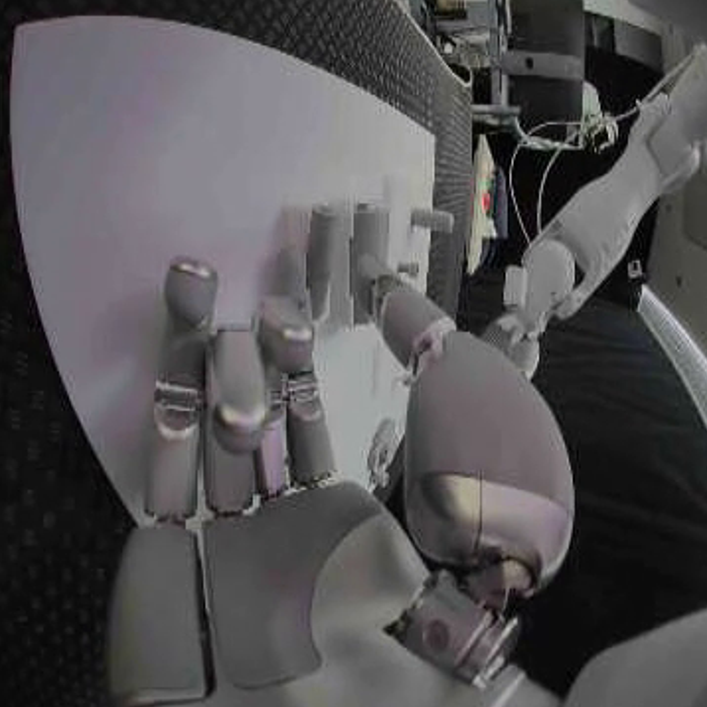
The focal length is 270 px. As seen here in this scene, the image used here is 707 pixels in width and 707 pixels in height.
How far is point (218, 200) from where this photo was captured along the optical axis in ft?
0.30

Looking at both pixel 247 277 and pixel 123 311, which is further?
pixel 247 277

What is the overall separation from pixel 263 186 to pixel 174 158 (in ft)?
0.14

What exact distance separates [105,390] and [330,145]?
153 millimetres

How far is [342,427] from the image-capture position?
234mm

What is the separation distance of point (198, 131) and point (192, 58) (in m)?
0.03

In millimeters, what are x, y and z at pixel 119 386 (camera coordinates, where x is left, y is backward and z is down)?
(86, -74, 11)

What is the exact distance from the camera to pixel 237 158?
0.311ft

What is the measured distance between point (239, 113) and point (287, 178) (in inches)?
1.44

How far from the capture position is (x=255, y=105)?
0.307ft

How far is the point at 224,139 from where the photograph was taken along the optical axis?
0.09 meters

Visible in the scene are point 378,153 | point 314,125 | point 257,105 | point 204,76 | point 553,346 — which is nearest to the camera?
point 204,76

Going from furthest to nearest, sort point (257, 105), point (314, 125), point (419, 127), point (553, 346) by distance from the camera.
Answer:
point (553, 346), point (419, 127), point (314, 125), point (257, 105)

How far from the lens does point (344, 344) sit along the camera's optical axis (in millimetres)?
204

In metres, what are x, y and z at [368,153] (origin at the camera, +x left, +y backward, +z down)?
(-0.012, -0.173, -0.117)

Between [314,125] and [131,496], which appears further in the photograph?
[314,125]

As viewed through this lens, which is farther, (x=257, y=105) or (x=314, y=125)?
(x=314, y=125)

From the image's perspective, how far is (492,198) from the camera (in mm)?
1367

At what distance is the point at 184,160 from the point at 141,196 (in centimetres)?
2.0

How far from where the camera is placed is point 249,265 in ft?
0.37

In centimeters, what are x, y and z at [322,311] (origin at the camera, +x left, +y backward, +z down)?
(1.7, -14.5, -1.9)

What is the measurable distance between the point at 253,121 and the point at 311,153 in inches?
1.57

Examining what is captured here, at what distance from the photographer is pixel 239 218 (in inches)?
4.07
